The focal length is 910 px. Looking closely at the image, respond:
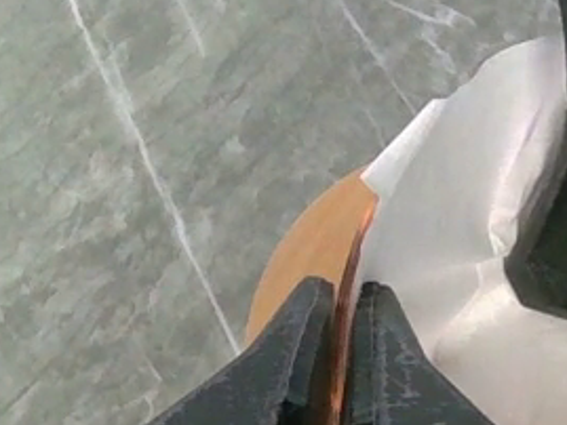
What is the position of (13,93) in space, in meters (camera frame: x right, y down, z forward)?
(-0.113, -0.051, 0.402)

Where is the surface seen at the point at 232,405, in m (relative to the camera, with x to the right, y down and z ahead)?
(-0.005, 0.019, 0.093)

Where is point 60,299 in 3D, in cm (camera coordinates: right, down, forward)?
(-8.6, 3.4, 37.0)

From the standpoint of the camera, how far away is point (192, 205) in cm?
38.6

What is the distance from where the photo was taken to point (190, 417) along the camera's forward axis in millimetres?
91

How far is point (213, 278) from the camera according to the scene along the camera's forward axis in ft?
1.228

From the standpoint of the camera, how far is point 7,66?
40.7 centimetres

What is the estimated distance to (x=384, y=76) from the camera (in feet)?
1.351

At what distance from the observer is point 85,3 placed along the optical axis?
1.378 ft

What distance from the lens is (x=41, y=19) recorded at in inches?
16.38

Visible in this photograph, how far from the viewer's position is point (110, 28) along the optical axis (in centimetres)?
41.6

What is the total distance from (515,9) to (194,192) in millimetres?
178

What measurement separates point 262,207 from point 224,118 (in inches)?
1.76

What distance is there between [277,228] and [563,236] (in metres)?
0.232

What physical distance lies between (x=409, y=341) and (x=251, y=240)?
0.885 feet

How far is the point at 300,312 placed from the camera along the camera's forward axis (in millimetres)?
125
